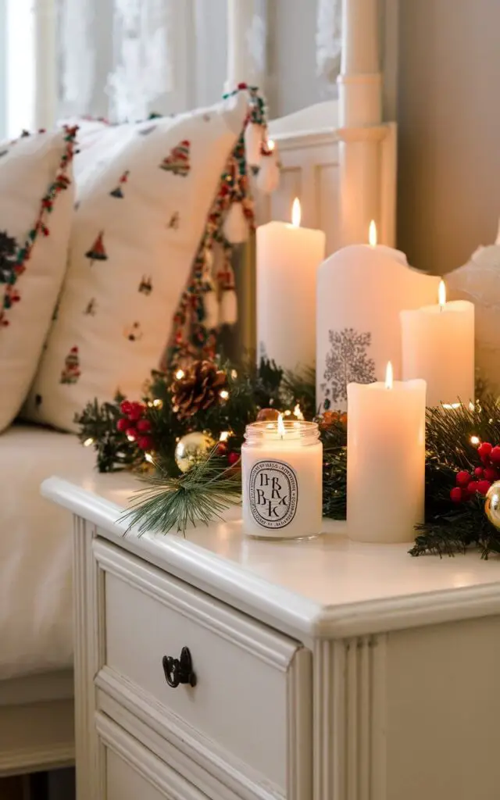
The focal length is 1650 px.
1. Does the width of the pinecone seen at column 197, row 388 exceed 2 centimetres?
yes
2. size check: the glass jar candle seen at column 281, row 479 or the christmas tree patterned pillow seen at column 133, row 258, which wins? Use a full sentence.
When the glass jar candle seen at column 281, row 479 is compared to the christmas tree patterned pillow seen at column 133, row 258, the one with the greater longest dimension is the christmas tree patterned pillow.
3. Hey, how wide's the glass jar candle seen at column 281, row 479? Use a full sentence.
The breadth of the glass jar candle seen at column 281, row 479 is about 6 centimetres.
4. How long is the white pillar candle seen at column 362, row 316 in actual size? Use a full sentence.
Lengthwise, the white pillar candle seen at column 362, row 316 comes in at around 16 centimetres.
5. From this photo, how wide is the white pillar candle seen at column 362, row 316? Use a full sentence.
For the white pillar candle seen at column 362, row 316, the width is 8 centimetres.
